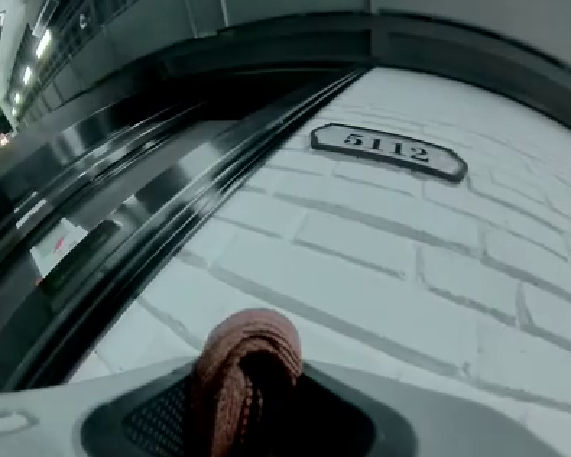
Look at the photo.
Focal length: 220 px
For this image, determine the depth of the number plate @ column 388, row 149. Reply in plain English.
The number plate @ column 388, row 149 is at a depth of 35.5 cm.
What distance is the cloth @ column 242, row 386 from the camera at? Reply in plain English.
The distance from the camera to the cloth @ column 242, row 386 is 7.3 cm.
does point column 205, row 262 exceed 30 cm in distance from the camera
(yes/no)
No
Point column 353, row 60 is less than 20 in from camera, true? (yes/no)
No
